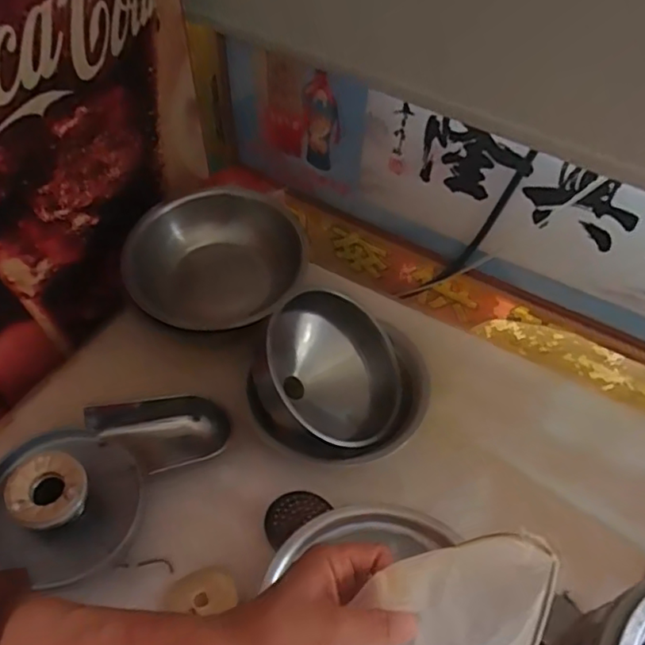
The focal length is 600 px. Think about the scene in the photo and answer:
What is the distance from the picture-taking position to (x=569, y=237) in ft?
3.127

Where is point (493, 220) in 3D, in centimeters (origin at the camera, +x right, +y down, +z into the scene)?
(26.7, -15.7, 99.2)

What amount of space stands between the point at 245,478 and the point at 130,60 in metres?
0.676

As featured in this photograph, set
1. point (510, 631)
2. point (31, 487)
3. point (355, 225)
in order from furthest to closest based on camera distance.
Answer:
point (355, 225)
point (31, 487)
point (510, 631)

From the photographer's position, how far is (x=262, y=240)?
42.66 inches

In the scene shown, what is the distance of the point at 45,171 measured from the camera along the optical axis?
2.910ft

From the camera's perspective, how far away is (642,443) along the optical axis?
100.4 cm

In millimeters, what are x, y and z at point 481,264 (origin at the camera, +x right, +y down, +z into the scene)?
(269, -94, 1061)

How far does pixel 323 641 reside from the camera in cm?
32.7

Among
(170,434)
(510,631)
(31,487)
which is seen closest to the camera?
(510,631)

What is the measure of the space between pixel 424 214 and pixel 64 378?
27.43 inches

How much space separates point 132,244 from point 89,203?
0.093 metres

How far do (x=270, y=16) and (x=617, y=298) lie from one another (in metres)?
0.775

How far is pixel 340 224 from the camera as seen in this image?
47.75 inches

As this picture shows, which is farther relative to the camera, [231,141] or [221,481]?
[231,141]

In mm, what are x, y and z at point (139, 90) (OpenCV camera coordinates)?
(-294, -364, 966)

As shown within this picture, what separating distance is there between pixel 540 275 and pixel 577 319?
4.02 inches

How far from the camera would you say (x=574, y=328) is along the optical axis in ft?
3.457

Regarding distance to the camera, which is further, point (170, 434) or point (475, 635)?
point (170, 434)

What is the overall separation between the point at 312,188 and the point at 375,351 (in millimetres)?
383

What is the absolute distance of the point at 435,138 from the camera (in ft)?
3.185

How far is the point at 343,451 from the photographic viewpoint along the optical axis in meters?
0.876

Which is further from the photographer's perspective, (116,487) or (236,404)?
(236,404)
